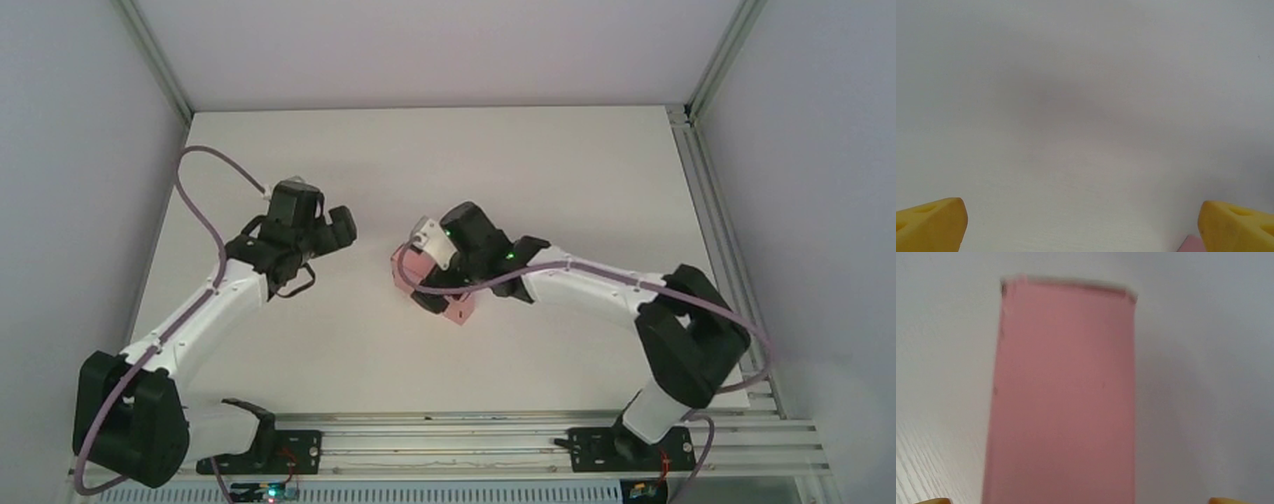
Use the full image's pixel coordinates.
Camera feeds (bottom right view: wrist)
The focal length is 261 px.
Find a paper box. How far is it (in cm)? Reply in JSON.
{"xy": [1065, 416], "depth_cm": 8.0}
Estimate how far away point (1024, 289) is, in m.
0.086
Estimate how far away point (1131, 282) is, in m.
0.195
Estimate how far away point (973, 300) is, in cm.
18.0
